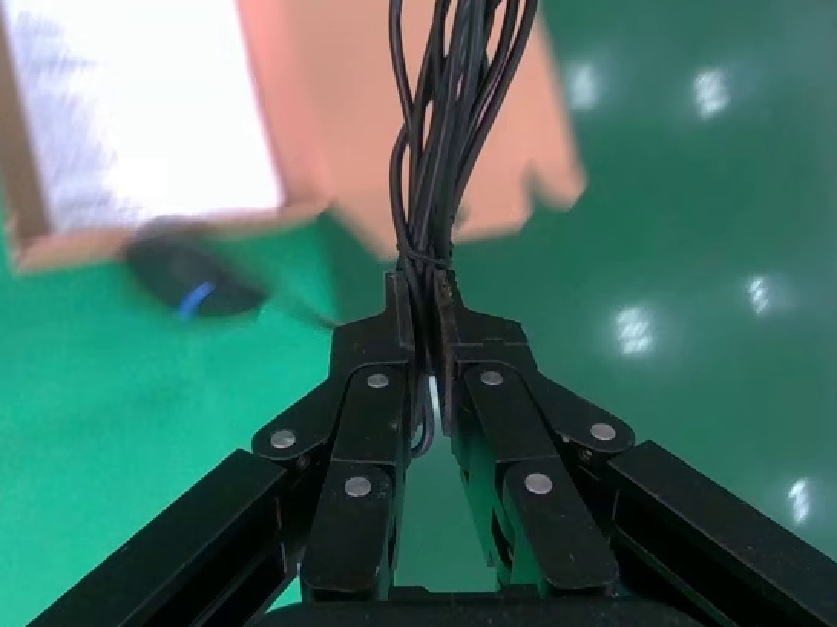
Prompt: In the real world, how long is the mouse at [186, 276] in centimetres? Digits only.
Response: 7.4

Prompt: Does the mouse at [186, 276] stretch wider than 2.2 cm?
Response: yes

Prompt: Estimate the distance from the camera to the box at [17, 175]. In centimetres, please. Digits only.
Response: 35.0

